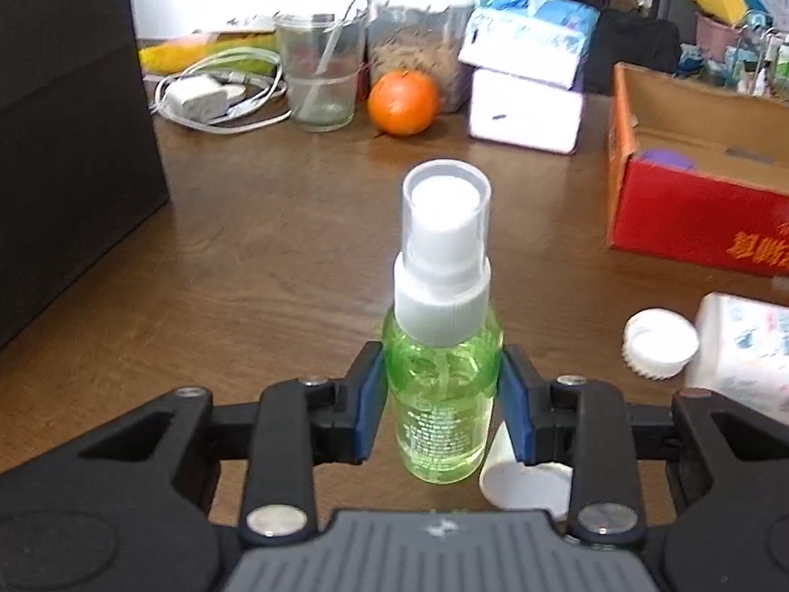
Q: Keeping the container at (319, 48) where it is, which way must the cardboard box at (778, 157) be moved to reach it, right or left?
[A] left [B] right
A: A
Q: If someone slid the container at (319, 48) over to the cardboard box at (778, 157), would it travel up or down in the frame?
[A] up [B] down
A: B
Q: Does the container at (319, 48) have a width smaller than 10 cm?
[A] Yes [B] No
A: A
